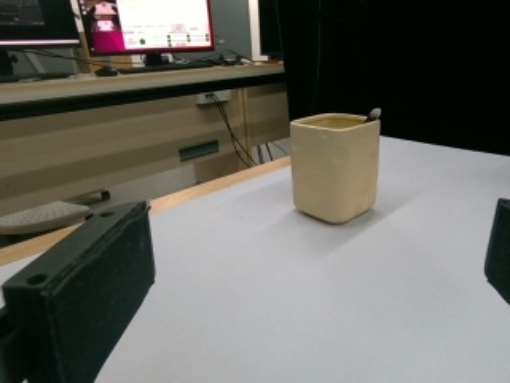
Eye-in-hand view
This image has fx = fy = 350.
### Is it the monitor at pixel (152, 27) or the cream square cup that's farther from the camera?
The monitor.

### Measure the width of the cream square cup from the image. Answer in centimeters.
Around 9.5 centimetres.

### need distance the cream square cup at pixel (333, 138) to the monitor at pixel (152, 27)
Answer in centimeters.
Around 163.4 centimetres.

